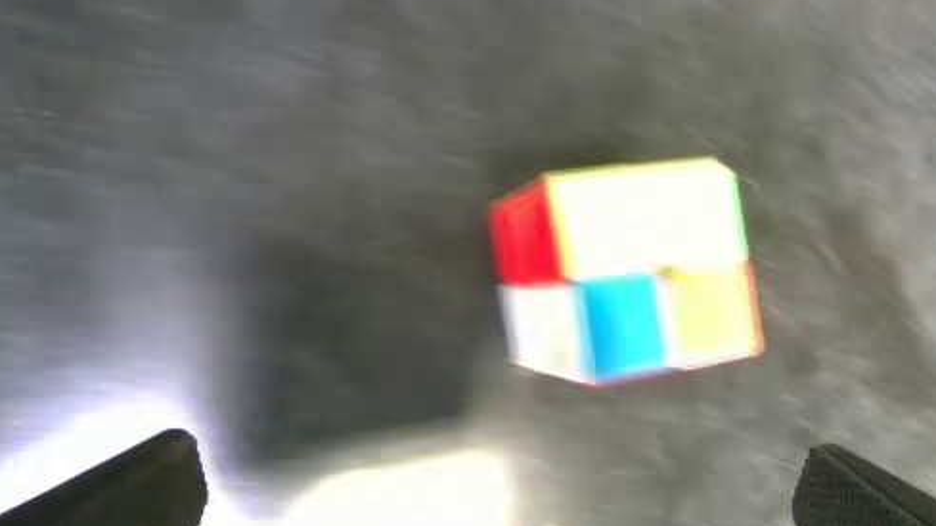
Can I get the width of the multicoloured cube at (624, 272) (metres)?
That'd be about 0.073 metres.
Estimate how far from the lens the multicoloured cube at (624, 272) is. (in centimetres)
I'd say 15.6 centimetres.
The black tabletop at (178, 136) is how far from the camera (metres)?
Roughly 0.176 metres.
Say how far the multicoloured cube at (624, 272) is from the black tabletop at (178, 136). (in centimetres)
12.9 centimetres
